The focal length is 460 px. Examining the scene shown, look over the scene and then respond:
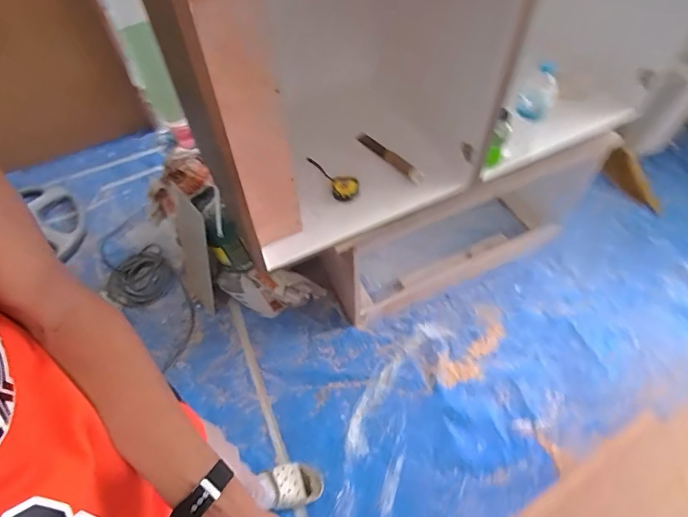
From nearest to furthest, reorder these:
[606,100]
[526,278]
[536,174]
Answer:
[536,174]
[606,100]
[526,278]

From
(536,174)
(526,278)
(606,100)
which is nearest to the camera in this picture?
(536,174)

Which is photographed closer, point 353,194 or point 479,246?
point 353,194

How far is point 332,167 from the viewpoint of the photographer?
4.280 ft

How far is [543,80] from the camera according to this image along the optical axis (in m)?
1.14

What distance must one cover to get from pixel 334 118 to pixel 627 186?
130.9cm

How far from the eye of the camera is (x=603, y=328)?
1.57m

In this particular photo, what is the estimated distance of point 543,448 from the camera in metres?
1.35

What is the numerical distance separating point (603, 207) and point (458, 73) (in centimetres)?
107.2

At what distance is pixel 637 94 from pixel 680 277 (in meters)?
0.70

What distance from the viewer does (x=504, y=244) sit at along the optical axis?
5.755 ft

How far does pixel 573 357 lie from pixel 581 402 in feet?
0.47

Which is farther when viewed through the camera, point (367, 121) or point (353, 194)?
point (367, 121)

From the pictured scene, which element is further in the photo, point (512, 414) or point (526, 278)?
point (526, 278)

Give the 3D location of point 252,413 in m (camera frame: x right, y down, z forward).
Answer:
(-0.290, 0.490, 1.460)

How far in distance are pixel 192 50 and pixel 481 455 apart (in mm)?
1279

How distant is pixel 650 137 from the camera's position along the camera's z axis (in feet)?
6.01

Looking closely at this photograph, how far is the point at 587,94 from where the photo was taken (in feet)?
4.95

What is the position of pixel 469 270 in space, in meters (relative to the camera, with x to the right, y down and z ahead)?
(0.463, 0.044, 1.701)

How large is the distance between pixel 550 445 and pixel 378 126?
41.59 inches

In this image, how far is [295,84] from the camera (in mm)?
1355

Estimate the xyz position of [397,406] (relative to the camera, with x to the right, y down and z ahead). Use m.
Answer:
(0.170, 0.466, 1.460)

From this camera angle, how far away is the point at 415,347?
1.55 m
